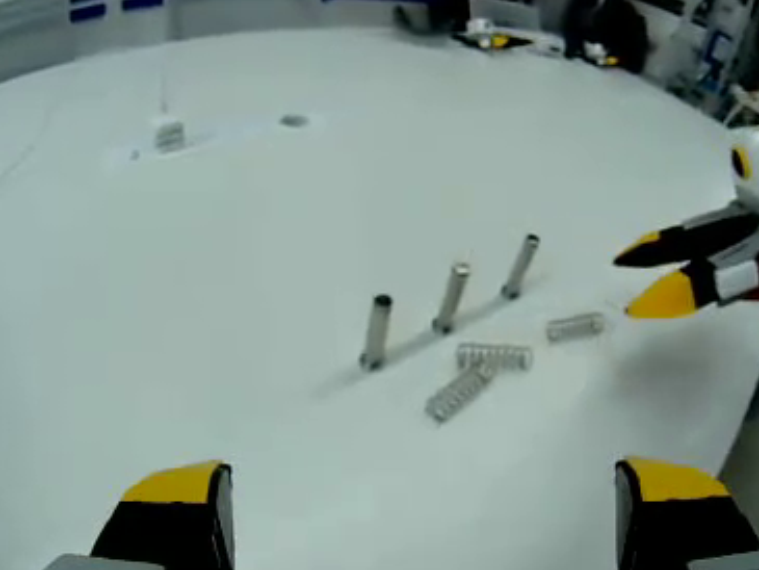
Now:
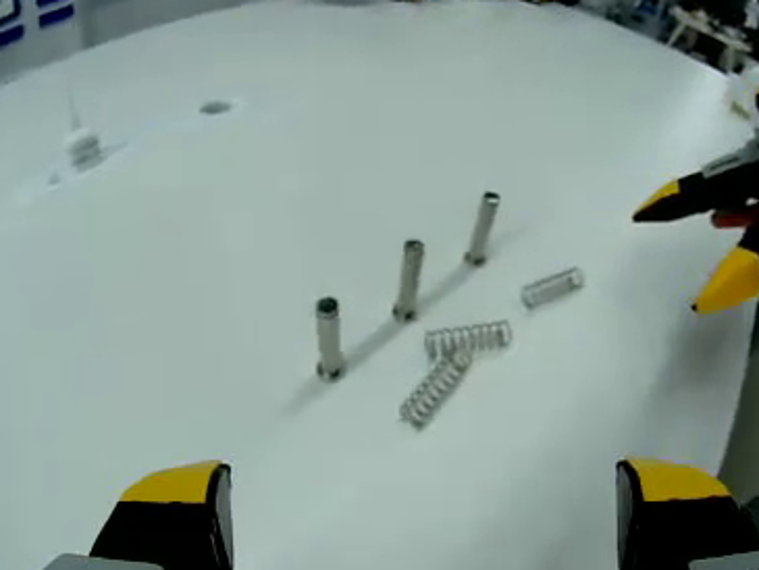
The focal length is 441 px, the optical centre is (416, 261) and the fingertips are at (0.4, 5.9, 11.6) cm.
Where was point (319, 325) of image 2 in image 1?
[371, 317]
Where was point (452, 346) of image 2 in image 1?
[479, 359]
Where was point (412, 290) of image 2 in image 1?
[452, 308]
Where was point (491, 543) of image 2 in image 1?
[488, 532]
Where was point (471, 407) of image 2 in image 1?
[488, 413]
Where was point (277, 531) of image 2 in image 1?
[295, 502]
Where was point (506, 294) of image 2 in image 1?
[533, 325]
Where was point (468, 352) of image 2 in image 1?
[493, 367]
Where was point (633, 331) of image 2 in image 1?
[642, 375]
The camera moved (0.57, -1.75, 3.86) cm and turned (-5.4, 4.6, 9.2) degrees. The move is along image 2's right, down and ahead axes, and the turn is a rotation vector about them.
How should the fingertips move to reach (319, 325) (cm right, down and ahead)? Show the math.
Same point in image 1: (371, 317)
Lens distortion: small
Corrected for the turn = (371, 317) rotated by (5.4, -4.6, -9.2) degrees = (342, 285)
Shift in y = 285 - 325 = -40 px
Pixels from centre = 285 - 261 = 24 px
Depth = (focal length * move down - pixels from centre * move ahead) / shift = (441 * (-1.75) - 24 * 3.86) / (-40) = (-771.75 - 92.64) / (-40) = -864.39 / (-40) = 21.6 cm
Right of the camera ≈ -4.9 cm
Down from the camera ≈ 3.2 cm
Offset = (right, down, depth) - fingertips = (-4.9, 3.2, 21.6) - (0.4, 5.9, 11.6) = (-5.3, -2.7, 10.0) cm
If I closed now, would that point be between the fingertips? no
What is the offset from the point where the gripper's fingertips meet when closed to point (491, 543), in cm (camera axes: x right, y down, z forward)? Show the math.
Same point in image 1: (488, 532)
Lens distortion: too large to triangulate
Depth by eye ≈ 18.0 cm
Right of the camera ≈ 3.6 cm
Down from the camera ≈ 13.7 cm
Offset = (right, down, depth) - fingertips = (3.6, 13.7, 18.0) - (0.4, 5.9, 11.6) = (3.2, 7.8, 6.4) cm
If I closed now, would that point be between the fingertips? no
